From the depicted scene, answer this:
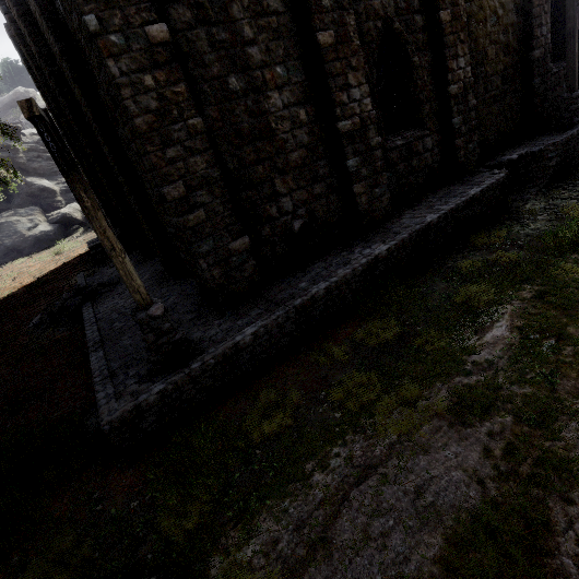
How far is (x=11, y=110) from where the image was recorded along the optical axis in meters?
51.7

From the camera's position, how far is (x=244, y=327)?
7503mm

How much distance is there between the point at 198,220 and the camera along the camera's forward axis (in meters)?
7.59

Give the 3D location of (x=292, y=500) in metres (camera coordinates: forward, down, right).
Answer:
(4.45, 2.67, 0.04)

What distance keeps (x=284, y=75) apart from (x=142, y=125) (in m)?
3.67

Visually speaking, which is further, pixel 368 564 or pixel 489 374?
pixel 489 374

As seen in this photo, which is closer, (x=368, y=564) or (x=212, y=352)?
(x=368, y=564)

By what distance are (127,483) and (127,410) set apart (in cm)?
111

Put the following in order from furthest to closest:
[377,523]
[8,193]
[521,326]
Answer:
[8,193]
[521,326]
[377,523]

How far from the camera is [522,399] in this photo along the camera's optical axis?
4.81m

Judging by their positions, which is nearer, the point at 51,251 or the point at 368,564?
the point at 368,564

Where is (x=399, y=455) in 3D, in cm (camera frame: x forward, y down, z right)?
(456, 215, 143)

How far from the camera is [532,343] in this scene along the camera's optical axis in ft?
18.3

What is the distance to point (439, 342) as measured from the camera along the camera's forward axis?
20.7 feet

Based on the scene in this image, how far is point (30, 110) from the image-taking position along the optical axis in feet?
14.1

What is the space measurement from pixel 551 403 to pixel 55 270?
23.2 metres

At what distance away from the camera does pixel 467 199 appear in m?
9.82

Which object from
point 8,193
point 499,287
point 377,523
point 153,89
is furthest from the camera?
point 8,193

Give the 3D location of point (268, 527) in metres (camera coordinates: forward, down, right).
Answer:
(4.26, 2.87, -0.26)

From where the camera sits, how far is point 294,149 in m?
8.79

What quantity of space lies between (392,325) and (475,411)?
2.54m

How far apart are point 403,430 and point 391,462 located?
0.49 metres

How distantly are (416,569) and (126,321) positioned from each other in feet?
29.8
